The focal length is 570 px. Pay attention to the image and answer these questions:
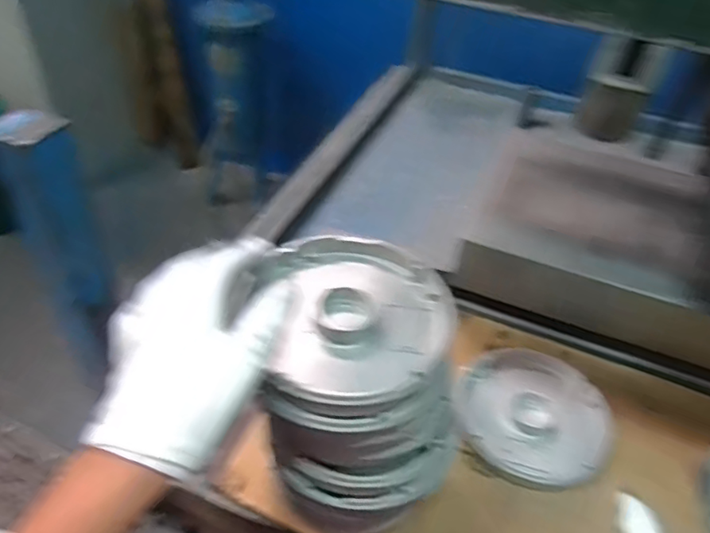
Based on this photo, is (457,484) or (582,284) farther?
(582,284)

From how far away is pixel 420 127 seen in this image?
3.922ft

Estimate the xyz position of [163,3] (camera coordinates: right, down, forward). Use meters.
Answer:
(-0.689, -0.945, 2.059)

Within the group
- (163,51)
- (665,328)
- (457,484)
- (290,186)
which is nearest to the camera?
(457,484)

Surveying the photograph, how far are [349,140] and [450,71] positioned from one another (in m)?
0.36

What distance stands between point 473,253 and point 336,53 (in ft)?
4.58

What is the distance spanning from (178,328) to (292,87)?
1631 millimetres

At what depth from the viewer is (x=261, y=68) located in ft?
5.71

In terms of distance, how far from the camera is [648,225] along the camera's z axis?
61.8 centimetres

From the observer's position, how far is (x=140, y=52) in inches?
83.06

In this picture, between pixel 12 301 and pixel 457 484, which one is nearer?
pixel 457 484

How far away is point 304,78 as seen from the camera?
71.95 inches

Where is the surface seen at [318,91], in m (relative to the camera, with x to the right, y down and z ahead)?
(-0.120, -0.570, 1.875)

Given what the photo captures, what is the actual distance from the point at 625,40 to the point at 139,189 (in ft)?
7.72

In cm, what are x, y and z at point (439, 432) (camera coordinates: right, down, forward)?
(5.8, 11.5, 39.9)

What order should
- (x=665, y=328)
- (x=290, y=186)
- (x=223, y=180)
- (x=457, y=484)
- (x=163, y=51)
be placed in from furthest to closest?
(x=163, y=51)
(x=223, y=180)
(x=290, y=186)
(x=665, y=328)
(x=457, y=484)

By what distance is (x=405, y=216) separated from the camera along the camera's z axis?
3.256 feet

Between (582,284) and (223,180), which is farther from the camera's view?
(223,180)

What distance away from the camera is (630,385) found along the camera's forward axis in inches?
22.70

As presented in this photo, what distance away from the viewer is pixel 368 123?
1.17 m

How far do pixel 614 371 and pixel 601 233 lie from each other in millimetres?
144

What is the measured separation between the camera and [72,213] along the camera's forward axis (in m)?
2.21

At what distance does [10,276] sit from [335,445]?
6.783 feet
